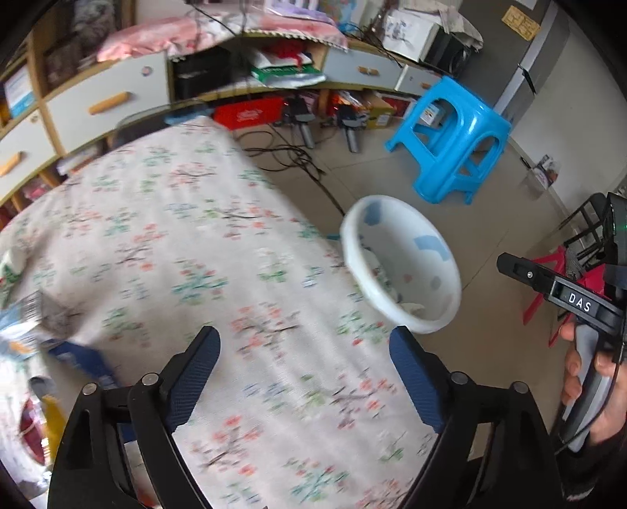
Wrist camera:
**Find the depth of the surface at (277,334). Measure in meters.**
0.197 meters

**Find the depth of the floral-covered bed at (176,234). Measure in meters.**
0.218 meters

